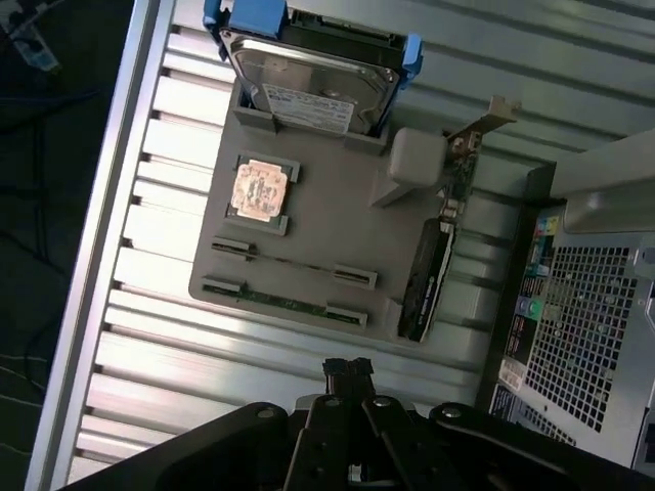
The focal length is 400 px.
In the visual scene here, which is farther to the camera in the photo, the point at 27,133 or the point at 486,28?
the point at 27,133

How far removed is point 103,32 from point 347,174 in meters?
1.190

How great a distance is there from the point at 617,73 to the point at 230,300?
407mm

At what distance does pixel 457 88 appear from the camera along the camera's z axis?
36.9 centimetres

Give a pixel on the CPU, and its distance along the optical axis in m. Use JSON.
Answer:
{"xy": [263, 189], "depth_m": 0.344}

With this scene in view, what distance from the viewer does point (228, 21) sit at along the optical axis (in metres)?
0.211

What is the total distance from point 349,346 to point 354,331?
19 mm

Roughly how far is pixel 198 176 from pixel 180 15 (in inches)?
5.80

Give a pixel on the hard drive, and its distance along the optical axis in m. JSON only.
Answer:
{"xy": [312, 88], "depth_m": 0.250}

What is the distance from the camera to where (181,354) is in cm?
36.9

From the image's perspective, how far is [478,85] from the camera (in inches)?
14.52

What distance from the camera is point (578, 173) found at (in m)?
0.282

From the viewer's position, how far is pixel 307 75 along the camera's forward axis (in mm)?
233

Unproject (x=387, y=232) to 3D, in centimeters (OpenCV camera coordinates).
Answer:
(5.4, -1.6, 35.9)

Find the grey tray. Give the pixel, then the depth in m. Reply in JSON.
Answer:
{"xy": [328, 215], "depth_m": 0.358}

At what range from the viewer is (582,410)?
247 mm

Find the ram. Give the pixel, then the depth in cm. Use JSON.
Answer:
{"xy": [289, 303], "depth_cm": 34.8}

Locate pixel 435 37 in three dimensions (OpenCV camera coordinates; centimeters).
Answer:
(10.0, -19.6, 36.7)

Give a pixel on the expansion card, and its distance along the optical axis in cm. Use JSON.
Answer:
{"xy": [427, 281], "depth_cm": 28.8}

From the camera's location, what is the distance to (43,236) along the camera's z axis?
113.7cm

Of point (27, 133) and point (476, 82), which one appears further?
point (27, 133)
